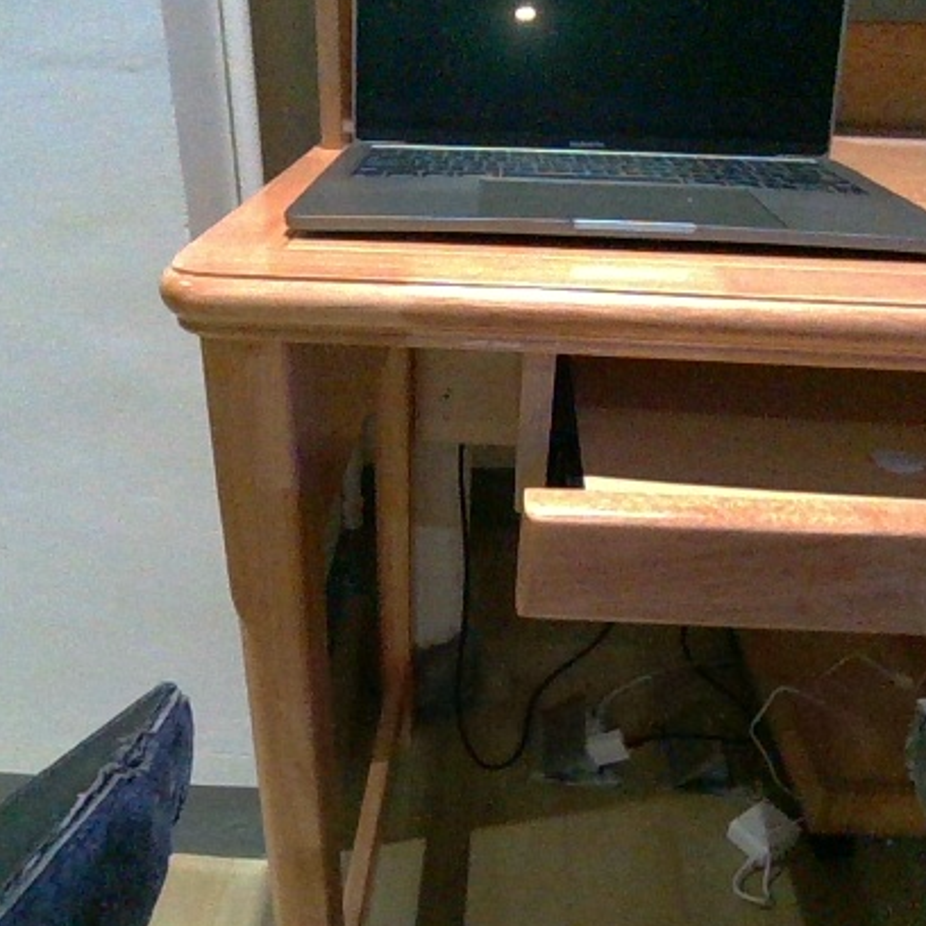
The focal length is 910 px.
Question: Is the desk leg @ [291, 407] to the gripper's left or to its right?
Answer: Going by the photo, left.

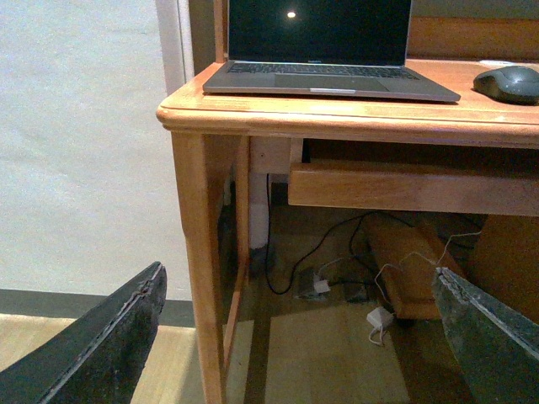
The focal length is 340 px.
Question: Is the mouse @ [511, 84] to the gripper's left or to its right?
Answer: Going by the photo, right.

